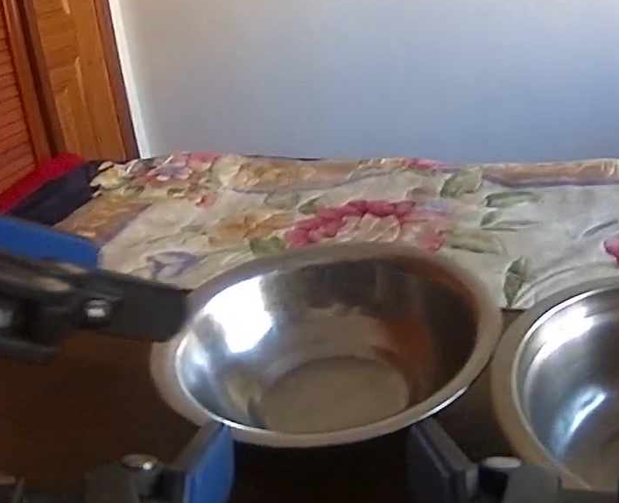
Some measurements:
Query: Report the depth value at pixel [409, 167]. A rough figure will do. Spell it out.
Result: Four feet
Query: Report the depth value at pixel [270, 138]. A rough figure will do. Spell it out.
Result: Seven feet
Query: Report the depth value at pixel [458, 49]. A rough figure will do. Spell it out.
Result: Six feet
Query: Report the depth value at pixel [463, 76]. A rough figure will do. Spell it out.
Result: Six feet
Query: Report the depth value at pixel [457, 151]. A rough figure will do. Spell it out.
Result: Six feet
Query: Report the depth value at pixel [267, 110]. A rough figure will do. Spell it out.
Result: Seven feet
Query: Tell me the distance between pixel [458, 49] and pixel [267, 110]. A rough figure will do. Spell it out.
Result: Two feet
